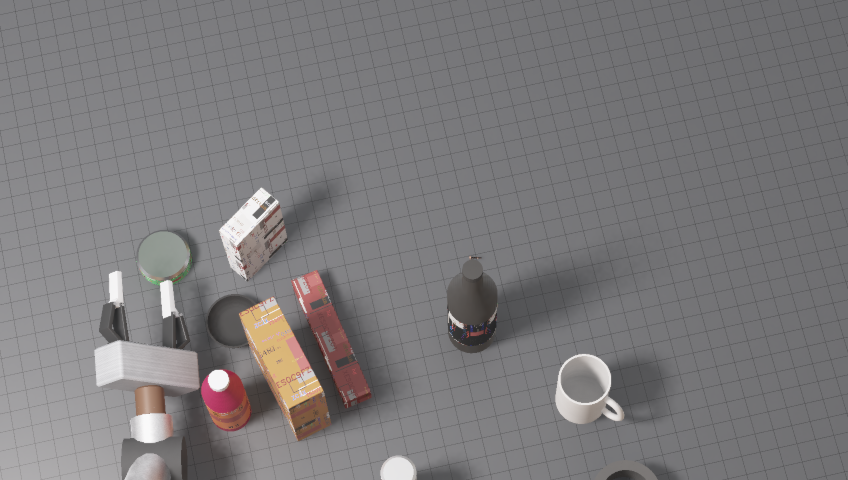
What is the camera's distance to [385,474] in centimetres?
323.0

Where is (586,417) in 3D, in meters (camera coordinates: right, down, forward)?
(0.249, 0.272, 3.353)

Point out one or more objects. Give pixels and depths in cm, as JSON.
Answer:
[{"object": "bowl", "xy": [228, 320], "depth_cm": 344.9}]

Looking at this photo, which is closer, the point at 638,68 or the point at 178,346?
the point at 178,346

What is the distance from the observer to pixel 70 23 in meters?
3.629

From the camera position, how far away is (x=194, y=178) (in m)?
3.534

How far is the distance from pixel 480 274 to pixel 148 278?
0.598 m

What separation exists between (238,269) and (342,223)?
186mm

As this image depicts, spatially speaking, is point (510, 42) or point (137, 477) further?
point (510, 42)

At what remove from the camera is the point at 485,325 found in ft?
10.851

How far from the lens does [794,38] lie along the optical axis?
359.6 centimetres

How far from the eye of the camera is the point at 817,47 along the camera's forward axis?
3590 millimetres

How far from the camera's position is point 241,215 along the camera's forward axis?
3323 mm

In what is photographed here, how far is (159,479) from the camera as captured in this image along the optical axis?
10.344 ft

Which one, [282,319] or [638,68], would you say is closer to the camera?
[282,319]

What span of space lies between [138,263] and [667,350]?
0.843 m

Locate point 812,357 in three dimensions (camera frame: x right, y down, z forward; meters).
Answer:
(0.607, 0.183, 3.417)

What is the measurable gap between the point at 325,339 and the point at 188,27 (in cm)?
60.1
